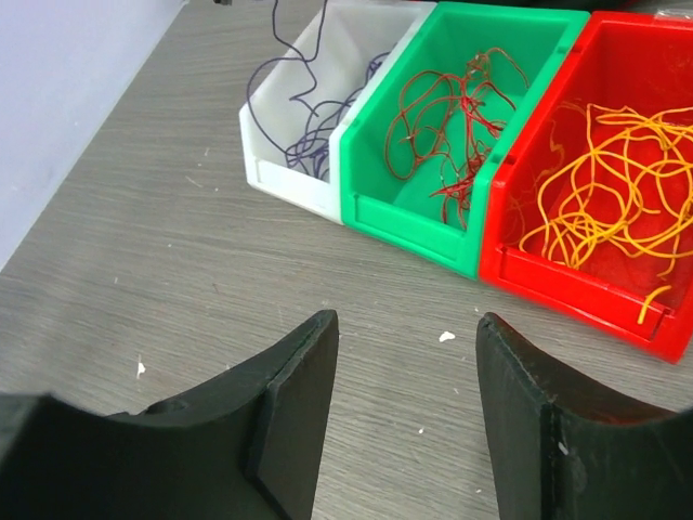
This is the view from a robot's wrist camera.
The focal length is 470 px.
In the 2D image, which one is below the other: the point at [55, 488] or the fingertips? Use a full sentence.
In the 2D image, the point at [55, 488] is below the fingertips.
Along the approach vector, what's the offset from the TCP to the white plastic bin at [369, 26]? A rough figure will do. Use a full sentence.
Projected onto the approach axis, the distance from the fingertips to the white plastic bin at [369, 26] comes to 34 centimeters.
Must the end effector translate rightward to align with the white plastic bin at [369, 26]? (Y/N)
N.
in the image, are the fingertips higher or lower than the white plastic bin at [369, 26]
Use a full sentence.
In the image, the fingertips appear lower than the white plastic bin at [369, 26].
